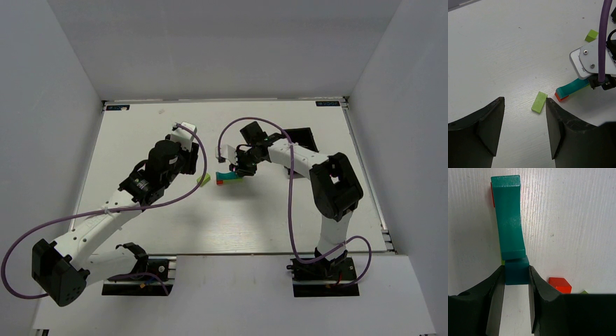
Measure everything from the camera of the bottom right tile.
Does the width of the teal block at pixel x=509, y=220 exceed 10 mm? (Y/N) Y.
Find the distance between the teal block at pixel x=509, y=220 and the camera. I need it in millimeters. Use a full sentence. The teal block at pixel x=509, y=220 is at a depth of 134 mm.
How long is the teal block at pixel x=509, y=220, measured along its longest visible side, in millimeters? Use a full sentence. At full length, the teal block at pixel x=509, y=220 measures close to 74 mm.
